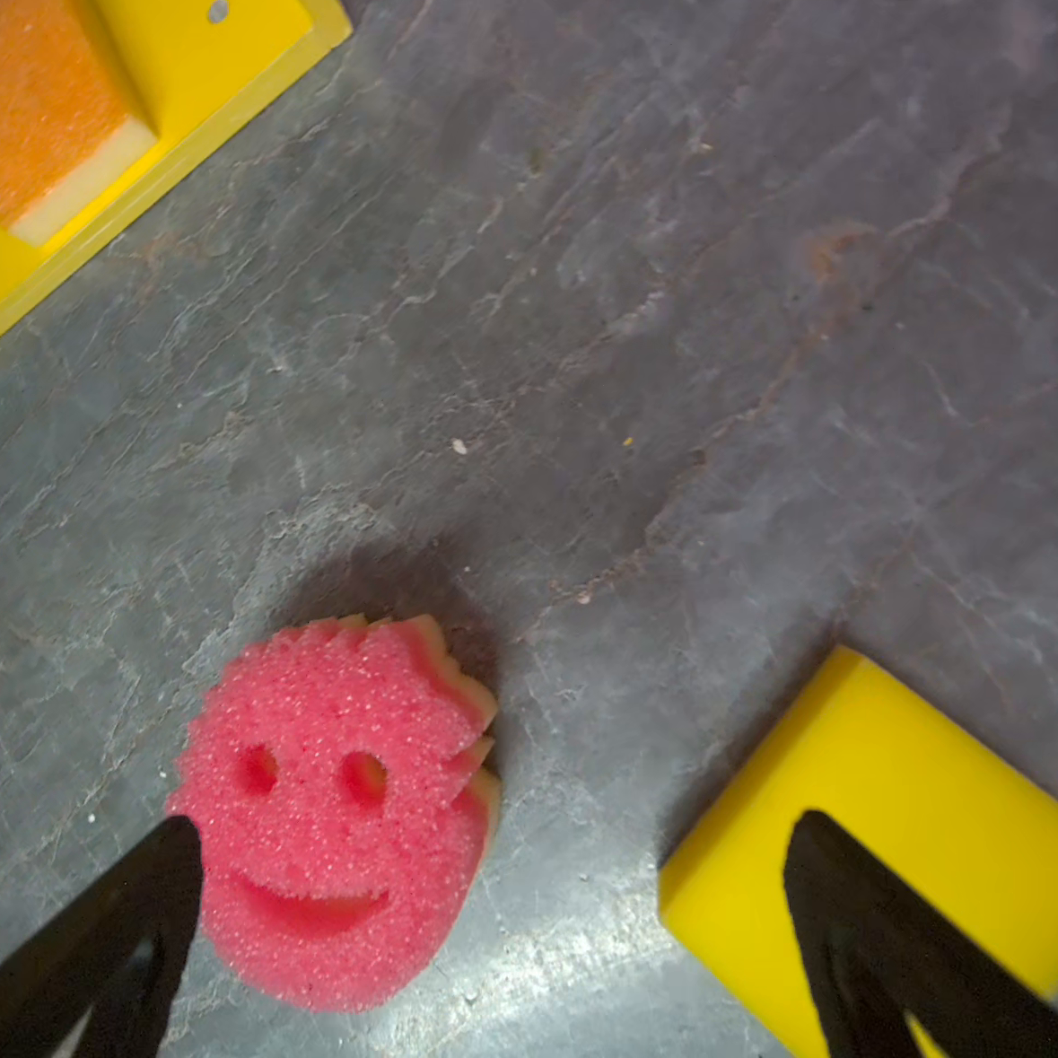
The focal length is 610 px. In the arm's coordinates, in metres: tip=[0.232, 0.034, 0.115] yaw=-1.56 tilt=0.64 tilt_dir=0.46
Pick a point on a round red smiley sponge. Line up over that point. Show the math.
Round red smiley sponge: at (337, 794)
Spot straight below the gripper: (579, 706)
Gap right in the image ≈ -0.064 m
Gap up in the image ≈ -0.020 m
Image right, in the arm's axes = (cos(yaw), sin(yaw)) = (cos(-1.56), sin(-1.56)) = (0.011, -1.000)
Image up, in the arm's axes = (-sin(yaw), cos(yaw)) = (1.000, 0.011)
Move = gap right × image right + gap up × image up = -0.064 × (0.011, -1.000) + (-0.020) × (1.000, 0.011) = (-0.021, 0.064) m
Goal = tip + move = (0.232, 0.034) + (-0.021, 0.064) = (0.211, 0.098) m
Distance to move = √((-0.021)² + 0.064²) = 0.067 m
Lined up already (within 0.02 m)? 0.067 ≥ 0.02, so no
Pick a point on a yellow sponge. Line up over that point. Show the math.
Yellow sponge: at (864, 756)
Spot straight below the gripper: (579, 706)
Gap right in the image ≈ 0.074 m
Gap up in the image ≈ -0.002 m
Image right, in the arm's axes = (cos(yaw), sin(yaw)) = (cos(-1.56), sin(-1.56)) = (0.011, -1.000)
Image up, in the arm's axes = (-sin(yaw), cos(yaw)) = (1.000, 0.011)
Move = gap right × image right + gap up × image up = 0.074 × (0.011, -1.000) + (-0.002) × (1.000, 0.011) = (-0.001, -0.074) m
Goal = tip + move = (0.232, 0.034) + (-0.001, -0.074) = (0.231, -0.040) m
Distance to move = √((-0.001)² + (-0.074)²) = 0.074 m
Lined up already (within 0.02 m)? 0.074 ≥ 0.02, so no
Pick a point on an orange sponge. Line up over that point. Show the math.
Orange sponge: at (21, 50)
Spot straight below the gripper: (579, 706)
Gap right in the image ≈ -0.211 m
Gap up in the image ≈ 0.234 m
Image right, in the arm's axes = (cos(yaw), sin(yaw)) = (cos(-1.56), sin(-1.56)) = (0.011, -1.000)
Image up, in the arm's axes = (-sin(yaw), cos(yaw)) = (1.000, 0.011)
Move = gap right × image right + gap up × image up = -0.211 × (0.011, -1.000) + 0.234 × (1.000, 0.011) = (0.232, 0.214) m
Goal = tip + move = (0.232, 0.034) + (0.232, 0.214) = (0.464, 0.248) m
Distance to move = √(0.232² + 0.214²) = 0.316 m
Lined up already (within 0.02 m)? 0.316 ≥ 0.02, so no
